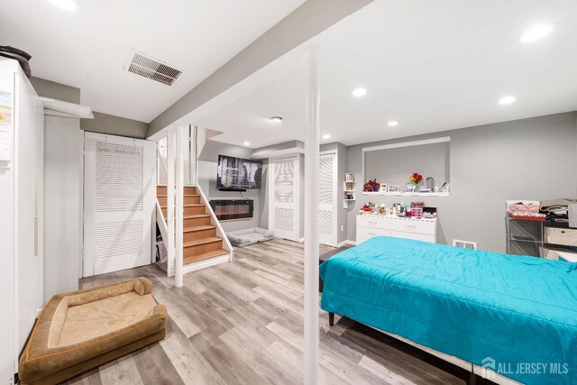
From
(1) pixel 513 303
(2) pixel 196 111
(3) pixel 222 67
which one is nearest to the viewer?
(1) pixel 513 303

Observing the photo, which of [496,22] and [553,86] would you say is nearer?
[496,22]

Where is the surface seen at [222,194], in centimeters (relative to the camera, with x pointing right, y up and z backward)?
(-172, -5, -546)

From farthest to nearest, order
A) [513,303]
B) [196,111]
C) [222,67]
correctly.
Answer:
1. [196,111]
2. [222,67]
3. [513,303]

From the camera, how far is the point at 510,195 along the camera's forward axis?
336 centimetres

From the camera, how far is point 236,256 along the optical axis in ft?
13.7

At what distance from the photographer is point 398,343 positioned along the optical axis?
1832 mm

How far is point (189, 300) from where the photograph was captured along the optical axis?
8.32 feet

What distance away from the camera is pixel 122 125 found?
3396 millimetres

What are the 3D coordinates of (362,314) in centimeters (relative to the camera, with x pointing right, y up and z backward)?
(63, -104, -179)

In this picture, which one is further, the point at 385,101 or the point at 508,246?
the point at 508,246

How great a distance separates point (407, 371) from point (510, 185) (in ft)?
11.6

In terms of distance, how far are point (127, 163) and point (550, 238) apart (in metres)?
6.30

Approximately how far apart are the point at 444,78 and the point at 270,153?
3.98 m

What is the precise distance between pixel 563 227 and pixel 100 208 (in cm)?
679

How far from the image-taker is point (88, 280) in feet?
9.91

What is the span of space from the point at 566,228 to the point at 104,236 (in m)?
6.63

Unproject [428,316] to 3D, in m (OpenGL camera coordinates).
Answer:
(0.99, -0.87, -1.48)

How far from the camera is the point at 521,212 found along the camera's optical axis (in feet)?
9.96

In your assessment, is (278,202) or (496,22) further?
(278,202)

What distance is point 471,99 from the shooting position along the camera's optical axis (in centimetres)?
259

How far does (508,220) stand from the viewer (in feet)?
10.9

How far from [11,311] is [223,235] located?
2.75m
